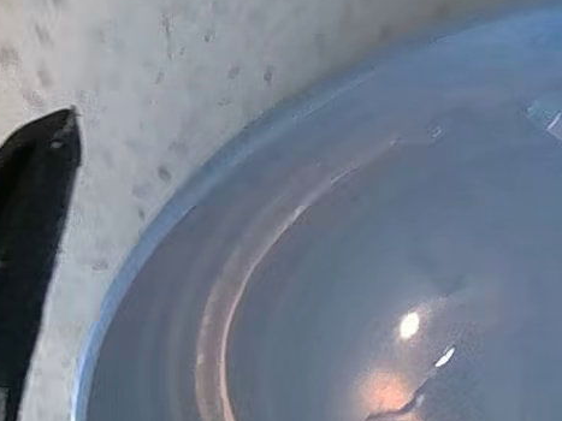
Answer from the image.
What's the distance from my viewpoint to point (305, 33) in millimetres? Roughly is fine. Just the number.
147
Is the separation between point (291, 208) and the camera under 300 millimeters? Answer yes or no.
yes
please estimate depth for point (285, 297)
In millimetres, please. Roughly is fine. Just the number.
167
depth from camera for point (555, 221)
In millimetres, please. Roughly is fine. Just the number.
165
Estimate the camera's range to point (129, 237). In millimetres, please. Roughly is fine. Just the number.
164
